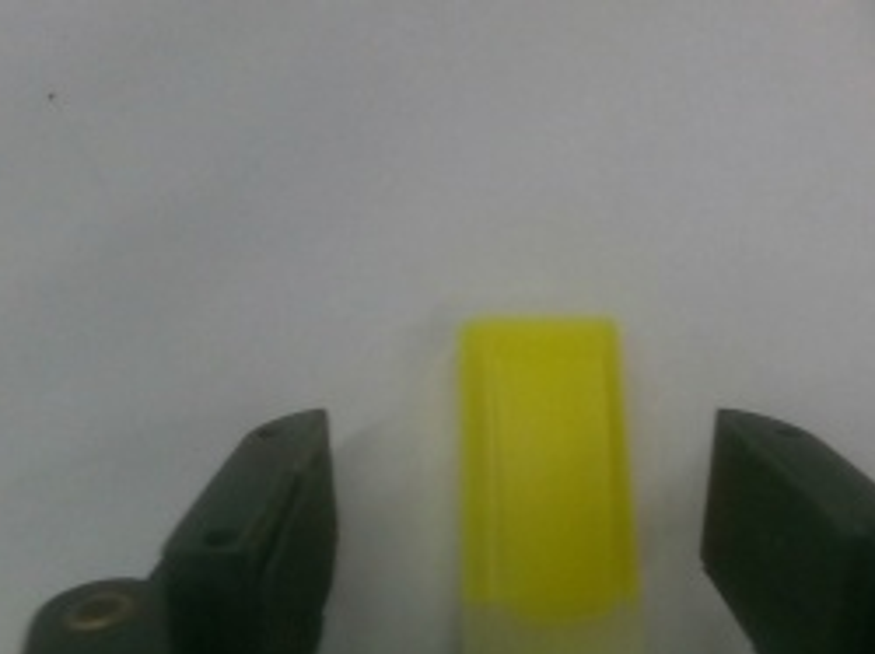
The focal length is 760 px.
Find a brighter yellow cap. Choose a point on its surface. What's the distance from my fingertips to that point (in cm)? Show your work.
Where the fingertips would meet: pixel (517, 463), depth ≈ 11.2 cm
Brighter yellow cap: pixel (547, 512), depth ≈ 10.2 cm
Ahead = object depth - fingertip depth = 10.2 - 11.2 = -1.0 cm
Right of the fingertips ≈ 0.3 cm
Down from the fingertips ≈ 0.6 cm
Total distance = √(ahead² + right² + down²) = √((-1.0)² + 0.3² + 0.6²) = 1.2 cm
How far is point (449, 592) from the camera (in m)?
0.112
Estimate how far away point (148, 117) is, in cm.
12.3
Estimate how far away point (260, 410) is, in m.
0.115
